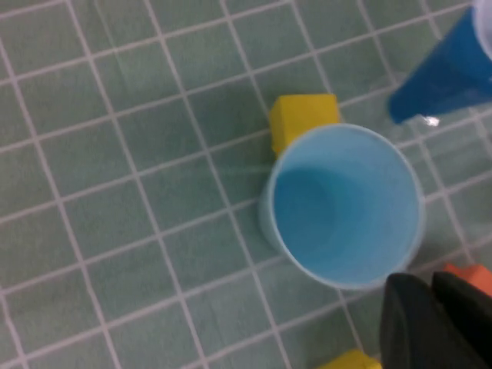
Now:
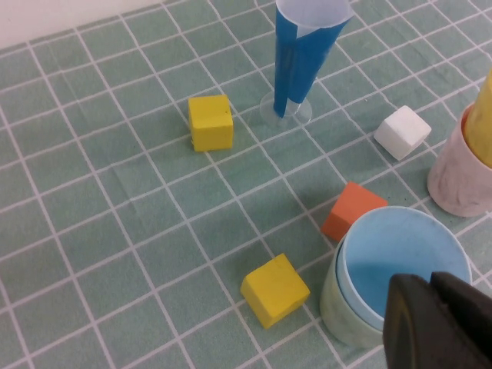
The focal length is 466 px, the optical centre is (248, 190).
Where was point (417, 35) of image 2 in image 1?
out of view
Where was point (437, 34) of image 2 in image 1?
out of view
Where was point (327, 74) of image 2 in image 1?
hidden
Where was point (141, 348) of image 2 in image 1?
out of view
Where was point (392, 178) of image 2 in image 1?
out of view
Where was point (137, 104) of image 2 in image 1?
[199, 69]
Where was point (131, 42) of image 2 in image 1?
out of view
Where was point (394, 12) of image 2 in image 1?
out of view
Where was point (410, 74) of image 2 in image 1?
out of view
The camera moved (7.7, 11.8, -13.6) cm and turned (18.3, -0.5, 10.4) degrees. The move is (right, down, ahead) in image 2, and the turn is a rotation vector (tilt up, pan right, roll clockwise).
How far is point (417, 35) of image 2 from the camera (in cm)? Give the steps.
In image 1: out of view, so can't triangulate
Depth ≈ 58.4 cm
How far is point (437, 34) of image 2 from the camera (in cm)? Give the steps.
In image 1: out of view, so can't triangulate
Depth ≈ 59.0 cm
